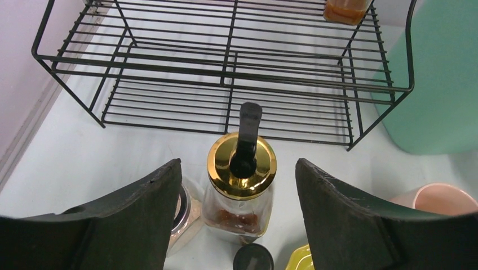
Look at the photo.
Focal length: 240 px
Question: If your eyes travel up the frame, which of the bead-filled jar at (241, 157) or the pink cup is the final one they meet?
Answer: the bead-filled jar

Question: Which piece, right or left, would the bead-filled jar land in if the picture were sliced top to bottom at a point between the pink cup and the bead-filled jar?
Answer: left

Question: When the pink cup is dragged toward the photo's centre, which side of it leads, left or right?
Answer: left

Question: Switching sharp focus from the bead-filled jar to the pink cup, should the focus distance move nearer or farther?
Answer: farther

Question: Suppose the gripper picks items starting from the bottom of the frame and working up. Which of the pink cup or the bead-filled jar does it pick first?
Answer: the pink cup

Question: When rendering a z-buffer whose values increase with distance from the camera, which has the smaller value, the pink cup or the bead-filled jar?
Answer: the bead-filled jar

